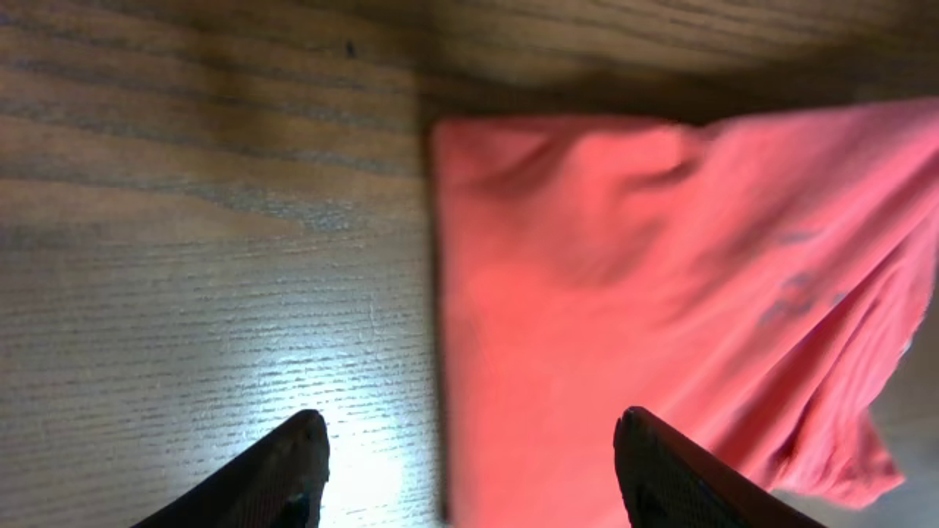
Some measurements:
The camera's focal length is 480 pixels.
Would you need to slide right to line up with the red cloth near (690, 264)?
Yes.

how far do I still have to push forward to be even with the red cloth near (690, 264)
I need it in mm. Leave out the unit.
129

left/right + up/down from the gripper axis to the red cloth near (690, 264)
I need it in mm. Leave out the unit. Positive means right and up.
[102, -25]

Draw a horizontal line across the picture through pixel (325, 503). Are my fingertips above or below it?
Above.

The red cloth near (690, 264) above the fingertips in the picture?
Yes.

